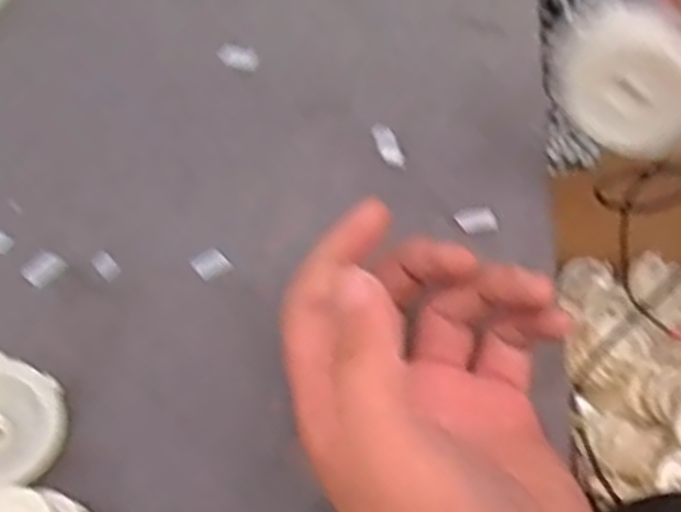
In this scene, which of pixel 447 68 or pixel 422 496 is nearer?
pixel 422 496

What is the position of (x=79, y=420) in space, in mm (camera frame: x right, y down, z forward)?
(-102, 64, 347)

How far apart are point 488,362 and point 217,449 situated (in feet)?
0.360

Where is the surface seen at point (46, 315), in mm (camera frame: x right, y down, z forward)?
(-122, 25, 369)

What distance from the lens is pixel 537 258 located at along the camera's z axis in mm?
392

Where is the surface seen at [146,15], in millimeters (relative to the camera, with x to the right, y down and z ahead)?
(-94, -115, 442)

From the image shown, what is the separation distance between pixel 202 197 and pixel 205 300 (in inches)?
1.94

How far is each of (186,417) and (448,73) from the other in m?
0.199

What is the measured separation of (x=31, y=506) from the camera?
0.310 m

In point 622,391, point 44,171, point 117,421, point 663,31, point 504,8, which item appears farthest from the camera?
point 622,391

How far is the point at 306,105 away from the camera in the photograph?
1.384 feet

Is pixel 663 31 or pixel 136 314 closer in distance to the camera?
pixel 663 31

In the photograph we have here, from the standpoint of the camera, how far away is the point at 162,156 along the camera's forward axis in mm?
408

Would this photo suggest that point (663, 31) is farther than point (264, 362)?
No

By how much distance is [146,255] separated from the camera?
385mm

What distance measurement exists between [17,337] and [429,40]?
0.231 meters

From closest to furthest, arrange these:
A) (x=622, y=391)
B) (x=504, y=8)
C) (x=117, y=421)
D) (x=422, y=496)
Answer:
(x=422, y=496) < (x=117, y=421) < (x=504, y=8) < (x=622, y=391)

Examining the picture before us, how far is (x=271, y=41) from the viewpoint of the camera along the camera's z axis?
0.437 meters

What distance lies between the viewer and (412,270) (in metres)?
0.328

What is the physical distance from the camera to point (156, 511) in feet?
1.092

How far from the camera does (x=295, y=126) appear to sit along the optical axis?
416 mm

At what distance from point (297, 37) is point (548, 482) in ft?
0.798

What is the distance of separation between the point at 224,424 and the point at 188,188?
109mm
